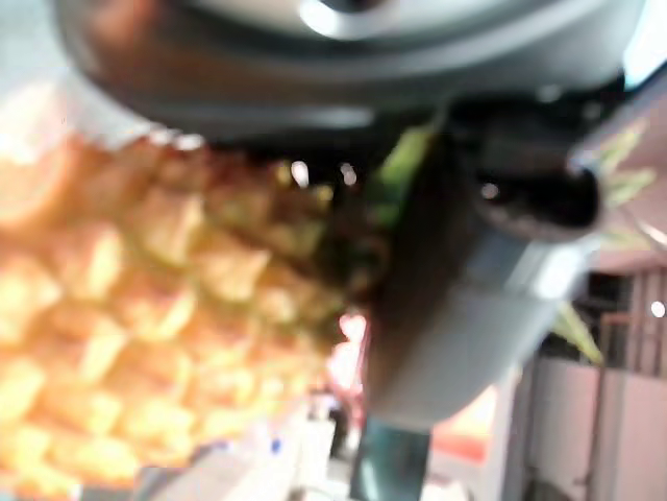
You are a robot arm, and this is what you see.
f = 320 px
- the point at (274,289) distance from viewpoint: 8 cm.
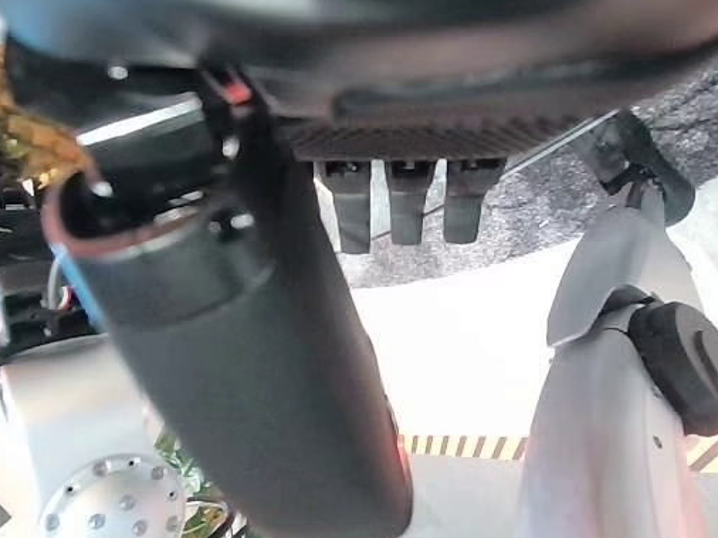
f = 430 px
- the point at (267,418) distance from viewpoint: 7 cm.
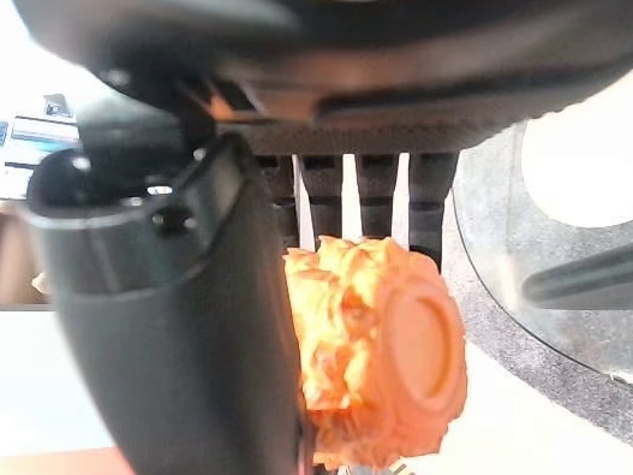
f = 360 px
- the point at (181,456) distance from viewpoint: 6 cm.
